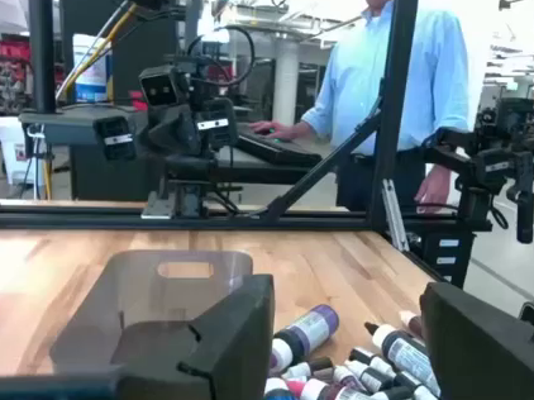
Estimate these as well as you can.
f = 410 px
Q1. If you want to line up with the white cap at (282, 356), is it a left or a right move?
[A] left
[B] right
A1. A

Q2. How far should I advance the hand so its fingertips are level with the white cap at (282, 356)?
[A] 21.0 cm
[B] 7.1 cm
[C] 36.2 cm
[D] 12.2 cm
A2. A

